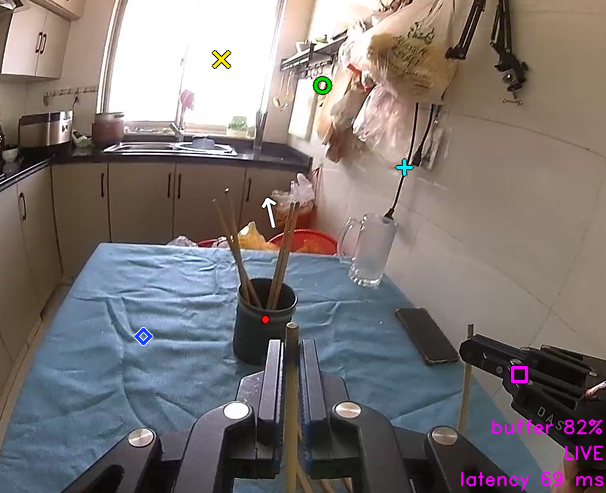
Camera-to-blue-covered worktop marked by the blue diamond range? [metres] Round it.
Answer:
0.4 meters
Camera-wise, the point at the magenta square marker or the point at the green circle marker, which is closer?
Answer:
the point at the magenta square marker
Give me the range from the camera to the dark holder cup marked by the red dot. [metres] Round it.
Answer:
0.4 meters
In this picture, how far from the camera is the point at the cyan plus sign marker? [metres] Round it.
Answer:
0.9 meters
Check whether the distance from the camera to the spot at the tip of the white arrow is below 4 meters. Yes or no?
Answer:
yes
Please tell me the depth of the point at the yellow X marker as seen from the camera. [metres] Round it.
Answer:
1.8 meters
